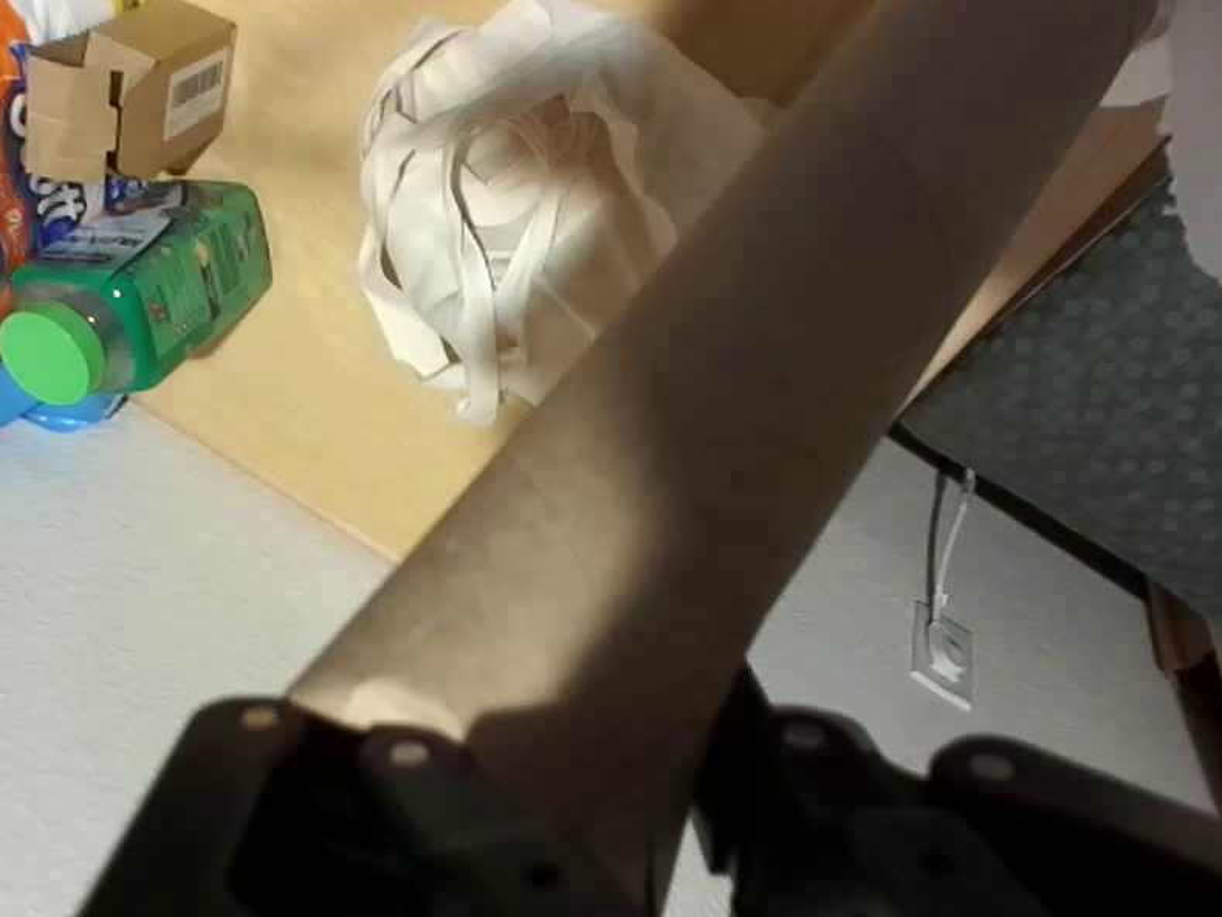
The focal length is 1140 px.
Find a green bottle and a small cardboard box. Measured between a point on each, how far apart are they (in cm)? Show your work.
Green bottle: at (154, 276), depth ≈ 66.0 cm
Small cardboard box: at (126, 82), depth ≈ 62.3 cm
Gap in the image plane ≈ 9.7 cm
Depth gap = 66.0 - 62.3 = 3.7 cm
Distance = sqrt(gap in the image plane^2 + depth gap^2) = sqrt(9.7^2 + 3.7^2) = 10.4 cm
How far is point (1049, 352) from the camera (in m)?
0.950
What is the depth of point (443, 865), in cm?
10.4
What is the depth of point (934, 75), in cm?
18.0
